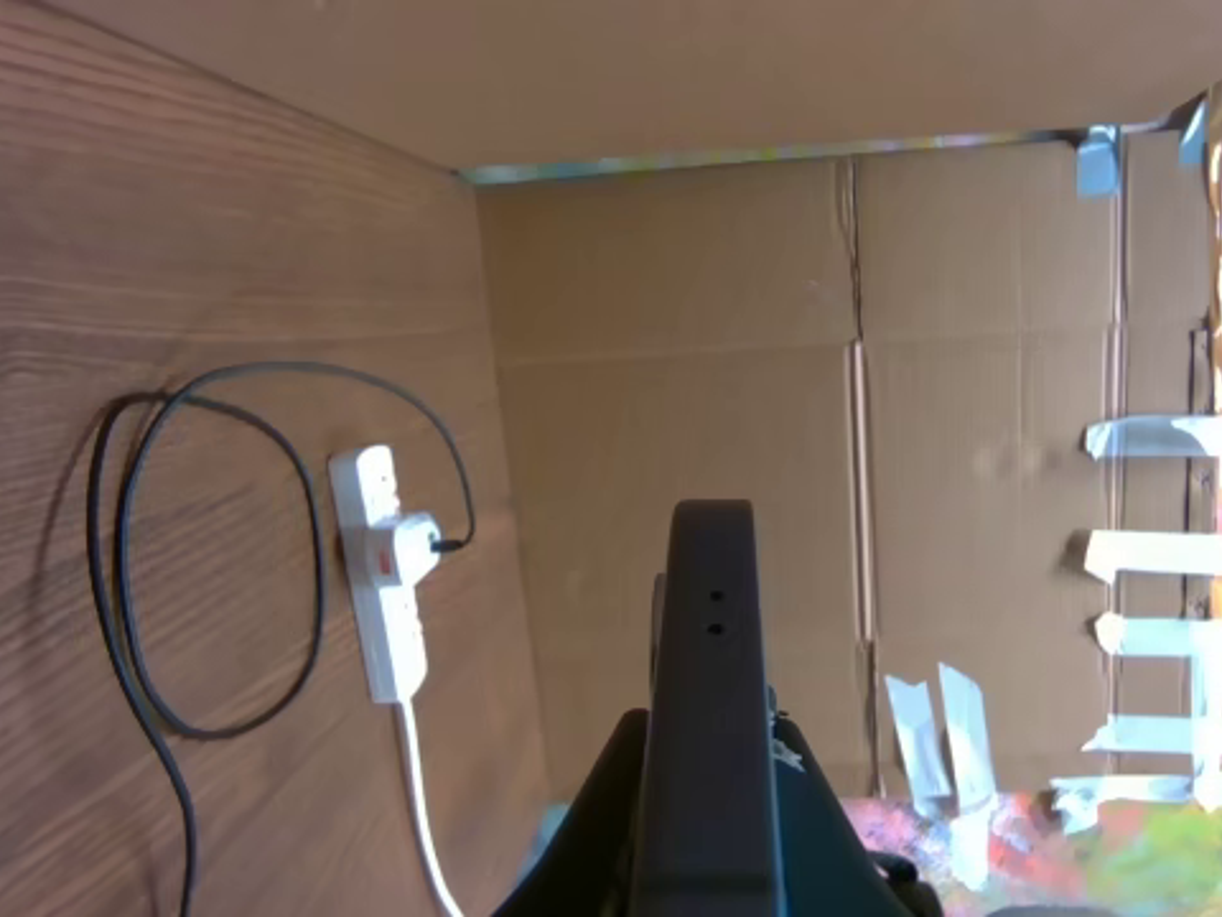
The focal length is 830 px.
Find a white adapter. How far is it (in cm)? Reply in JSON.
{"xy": [390, 556], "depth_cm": 62.0}
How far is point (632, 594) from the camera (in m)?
1.049
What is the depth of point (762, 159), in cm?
93.9
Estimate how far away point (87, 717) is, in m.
0.395
